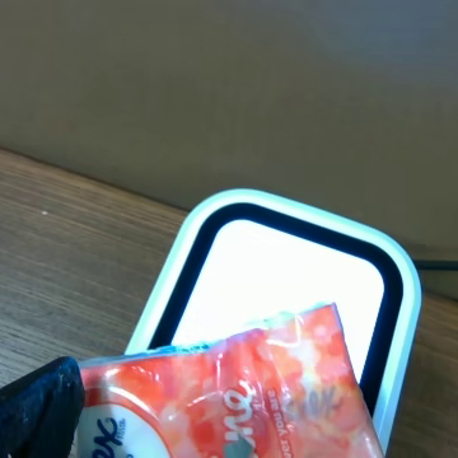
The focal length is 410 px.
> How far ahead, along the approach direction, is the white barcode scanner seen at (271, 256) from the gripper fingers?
around 5.6 centimetres
